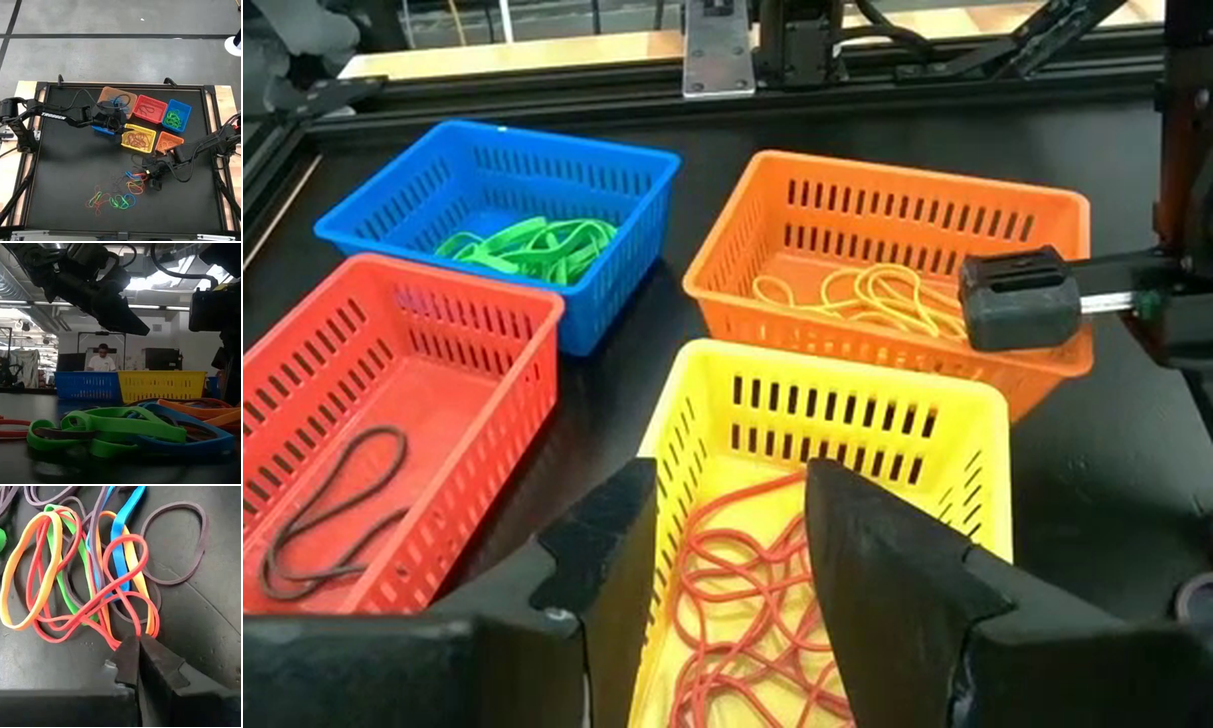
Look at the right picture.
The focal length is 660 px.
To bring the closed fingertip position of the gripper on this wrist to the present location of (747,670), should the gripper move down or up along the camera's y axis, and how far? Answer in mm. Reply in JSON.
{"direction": "down", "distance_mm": 81}

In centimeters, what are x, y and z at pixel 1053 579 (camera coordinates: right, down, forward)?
(11.6, 7.7, 24.2)

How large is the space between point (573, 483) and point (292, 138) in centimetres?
37.5

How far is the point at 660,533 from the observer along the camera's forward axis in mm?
222

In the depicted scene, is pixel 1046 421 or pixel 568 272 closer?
pixel 1046 421

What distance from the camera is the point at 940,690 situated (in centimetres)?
6.5

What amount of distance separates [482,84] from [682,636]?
452mm

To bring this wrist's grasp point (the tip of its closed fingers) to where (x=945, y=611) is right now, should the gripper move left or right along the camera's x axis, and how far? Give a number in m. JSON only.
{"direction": "right", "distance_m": 0.019}

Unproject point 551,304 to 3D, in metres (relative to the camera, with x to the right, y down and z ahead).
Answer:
(-0.072, -0.024, 0.262)

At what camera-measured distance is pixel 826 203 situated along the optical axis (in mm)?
332

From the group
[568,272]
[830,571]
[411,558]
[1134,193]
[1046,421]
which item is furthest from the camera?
[1134,193]

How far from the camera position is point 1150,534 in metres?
0.25

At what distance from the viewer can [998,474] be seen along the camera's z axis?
8.08 inches

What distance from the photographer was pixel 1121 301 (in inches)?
8.89

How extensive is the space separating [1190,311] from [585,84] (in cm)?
43.0

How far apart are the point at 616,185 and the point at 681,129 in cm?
12.5

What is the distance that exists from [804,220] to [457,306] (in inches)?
6.92

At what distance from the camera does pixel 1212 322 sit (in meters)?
0.21

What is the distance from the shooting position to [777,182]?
0.33m

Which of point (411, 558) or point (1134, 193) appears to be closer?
point (411, 558)

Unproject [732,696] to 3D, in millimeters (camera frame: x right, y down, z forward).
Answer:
(1, 108, 211)

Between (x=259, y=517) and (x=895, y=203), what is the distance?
1.025ft

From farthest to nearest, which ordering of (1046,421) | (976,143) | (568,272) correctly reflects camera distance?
1. (976,143)
2. (568,272)
3. (1046,421)

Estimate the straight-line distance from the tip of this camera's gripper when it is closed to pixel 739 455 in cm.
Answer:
16.0

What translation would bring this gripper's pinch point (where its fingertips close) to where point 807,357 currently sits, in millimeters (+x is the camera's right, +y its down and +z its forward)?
(26, -23, 127)

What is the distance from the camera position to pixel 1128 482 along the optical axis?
0.878ft
